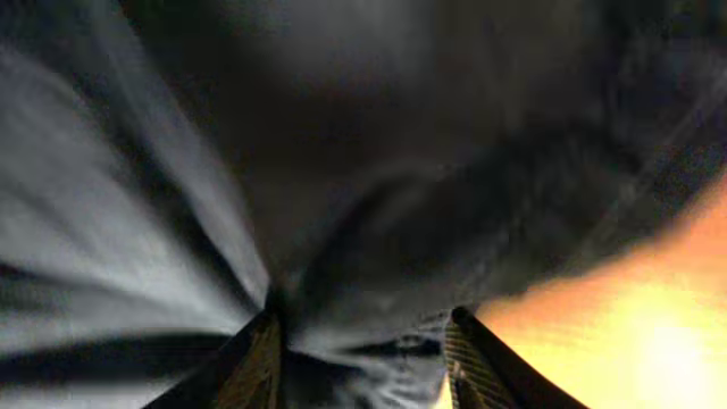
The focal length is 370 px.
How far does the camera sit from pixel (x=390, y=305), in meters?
0.105m
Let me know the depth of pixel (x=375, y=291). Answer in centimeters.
10.4cm
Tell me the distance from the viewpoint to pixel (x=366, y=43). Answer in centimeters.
7.7cm
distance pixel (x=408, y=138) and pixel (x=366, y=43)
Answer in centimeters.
2.3cm
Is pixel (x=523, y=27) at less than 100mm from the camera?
Yes
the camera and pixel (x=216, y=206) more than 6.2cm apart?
Yes
